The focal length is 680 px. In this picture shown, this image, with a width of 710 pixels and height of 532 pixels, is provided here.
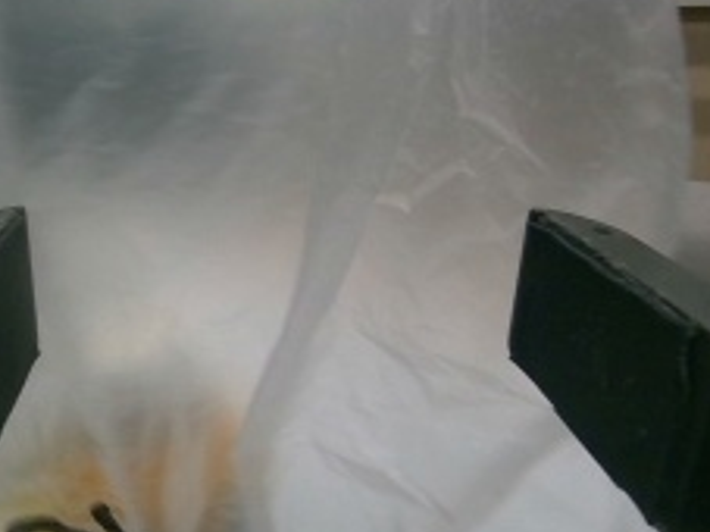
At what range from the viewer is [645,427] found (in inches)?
3.31

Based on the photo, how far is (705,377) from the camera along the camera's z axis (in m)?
0.076

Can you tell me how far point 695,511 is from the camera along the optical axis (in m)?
0.081

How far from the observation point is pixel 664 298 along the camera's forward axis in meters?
0.082

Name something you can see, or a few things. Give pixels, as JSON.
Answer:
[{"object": "bag", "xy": [295, 167]}]

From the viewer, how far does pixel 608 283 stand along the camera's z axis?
0.089 metres

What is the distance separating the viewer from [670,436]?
8.0cm

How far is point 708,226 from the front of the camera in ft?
6.761
